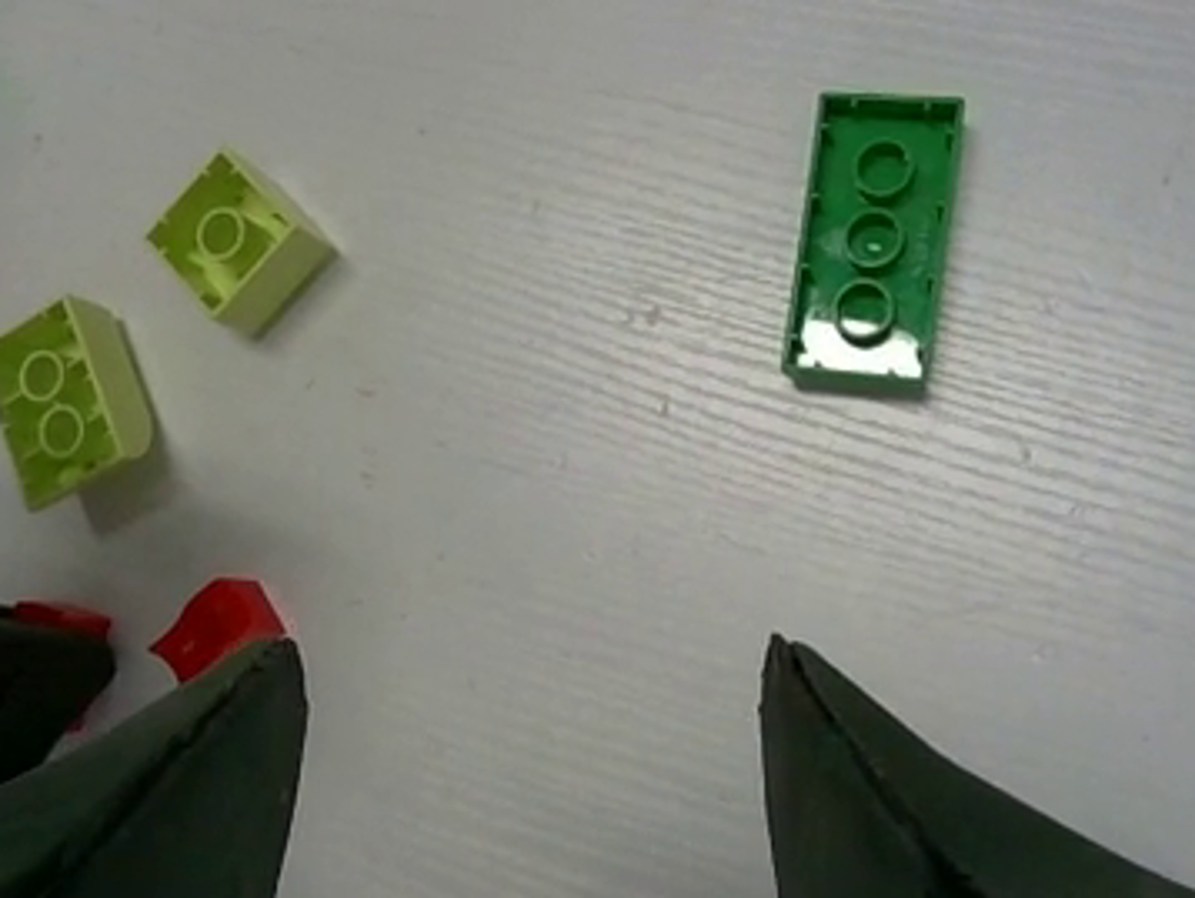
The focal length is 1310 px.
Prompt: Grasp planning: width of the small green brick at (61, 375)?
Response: Just about 3.7 cm.

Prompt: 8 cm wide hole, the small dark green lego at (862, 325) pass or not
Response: yes

